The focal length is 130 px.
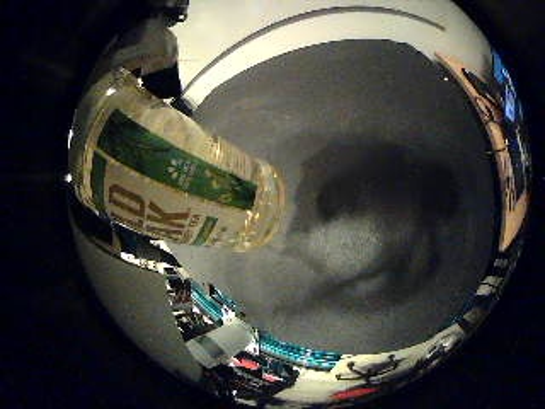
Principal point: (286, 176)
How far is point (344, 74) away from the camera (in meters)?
0.284

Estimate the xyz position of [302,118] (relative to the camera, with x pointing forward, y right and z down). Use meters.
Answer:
(0.272, 0.021, -0.117)

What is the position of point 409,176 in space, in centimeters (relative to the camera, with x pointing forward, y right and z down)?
(15.8, 18.1, 0.6)

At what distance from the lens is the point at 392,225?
0.476ft

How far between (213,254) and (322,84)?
48.7 cm

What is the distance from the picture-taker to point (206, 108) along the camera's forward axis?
1.713 feet

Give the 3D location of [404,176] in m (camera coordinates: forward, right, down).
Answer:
(0.161, 0.172, 0.006)

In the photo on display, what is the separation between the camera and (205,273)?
22.0cm

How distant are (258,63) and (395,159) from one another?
716 mm

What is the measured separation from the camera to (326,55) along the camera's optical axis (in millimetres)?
357

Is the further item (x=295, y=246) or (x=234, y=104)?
(x=234, y=104)

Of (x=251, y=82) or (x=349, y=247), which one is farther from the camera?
(x=251, y=82)

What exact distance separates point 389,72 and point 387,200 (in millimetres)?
339

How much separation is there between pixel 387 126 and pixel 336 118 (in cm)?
9.9

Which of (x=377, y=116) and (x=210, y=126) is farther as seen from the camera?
(x=210, y=126)

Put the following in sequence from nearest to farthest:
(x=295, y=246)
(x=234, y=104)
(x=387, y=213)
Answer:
(x=387, y=213)
(x=295, y=246)
(x=234, y=104)

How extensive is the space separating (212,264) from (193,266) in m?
0.093

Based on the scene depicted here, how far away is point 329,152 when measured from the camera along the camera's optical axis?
0.723 feet

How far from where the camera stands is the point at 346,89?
10.27 inches

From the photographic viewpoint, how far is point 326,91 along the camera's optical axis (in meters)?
0.280

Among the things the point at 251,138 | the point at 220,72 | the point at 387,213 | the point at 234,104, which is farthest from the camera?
the point at 220,72

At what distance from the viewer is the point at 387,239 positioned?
0.141 m

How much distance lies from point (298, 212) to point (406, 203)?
165 mm
